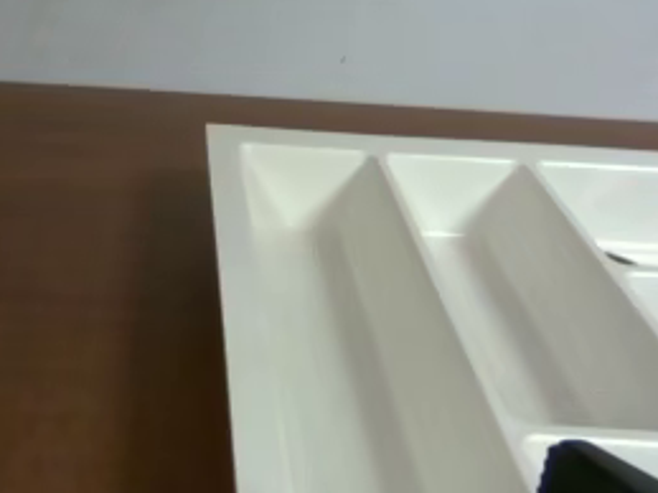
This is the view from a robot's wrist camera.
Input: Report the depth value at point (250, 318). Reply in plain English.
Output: Point (250, 318) sits 323 mm from the camera.
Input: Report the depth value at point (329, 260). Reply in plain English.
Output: Along the camera's viewing axis, point (329, 260) is 464 mm out.
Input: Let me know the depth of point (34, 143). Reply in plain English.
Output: Point (34, 143) sits 510 mm from the camera.
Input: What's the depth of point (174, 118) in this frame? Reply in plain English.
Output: Point (174, 118) sits 575 mm from the camera.
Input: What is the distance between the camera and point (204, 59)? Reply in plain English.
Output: From the lens, point (204, 59) is about 605 mm away.
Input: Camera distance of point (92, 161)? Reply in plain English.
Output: As far as I can tell, point (92, 161) is 503 mm from the camera.
